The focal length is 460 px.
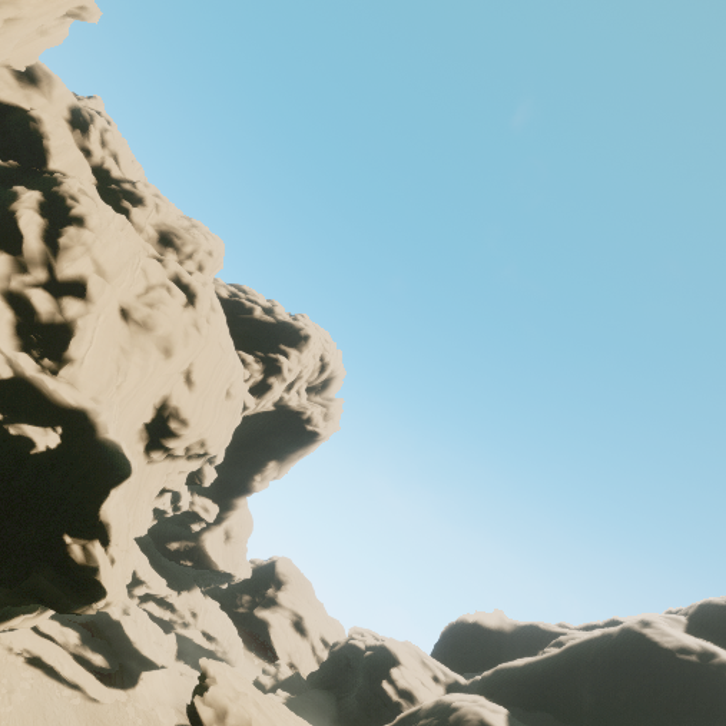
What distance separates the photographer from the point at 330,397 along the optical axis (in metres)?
73.5

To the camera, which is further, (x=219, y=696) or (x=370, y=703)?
(x=370, y=703)

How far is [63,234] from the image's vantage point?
27.1 m

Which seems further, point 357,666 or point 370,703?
point 357,666

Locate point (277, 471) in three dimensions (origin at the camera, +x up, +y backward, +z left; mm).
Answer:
(-16748, -70040, 13484)

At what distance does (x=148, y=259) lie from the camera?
112 feet

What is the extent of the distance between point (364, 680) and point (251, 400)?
35.2 m

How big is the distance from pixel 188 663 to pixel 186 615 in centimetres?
765

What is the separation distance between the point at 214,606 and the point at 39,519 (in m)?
65.8

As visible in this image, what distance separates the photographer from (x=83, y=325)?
24.4 meters

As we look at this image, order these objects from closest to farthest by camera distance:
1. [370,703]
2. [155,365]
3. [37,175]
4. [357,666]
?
[155,365], [37,175], [370,703], [357,666]

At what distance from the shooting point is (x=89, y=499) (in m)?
19.2

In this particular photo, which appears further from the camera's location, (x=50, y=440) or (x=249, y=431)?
(x=249, y=431)

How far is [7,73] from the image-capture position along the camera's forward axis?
36.8 metres

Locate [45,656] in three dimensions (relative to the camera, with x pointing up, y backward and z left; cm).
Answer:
(-2682, -4030, 2915)

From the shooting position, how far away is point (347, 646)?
61.7 metres

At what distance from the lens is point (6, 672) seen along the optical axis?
37.0m

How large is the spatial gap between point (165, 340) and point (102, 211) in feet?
38.3

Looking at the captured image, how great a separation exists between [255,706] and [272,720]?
3.68 feet

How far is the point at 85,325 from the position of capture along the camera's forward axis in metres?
24.5

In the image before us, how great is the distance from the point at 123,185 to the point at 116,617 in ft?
148

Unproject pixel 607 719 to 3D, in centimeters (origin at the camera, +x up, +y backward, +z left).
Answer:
(-3292, -4415, -2241)

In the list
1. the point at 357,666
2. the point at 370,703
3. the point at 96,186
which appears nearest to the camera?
the point at 96,186
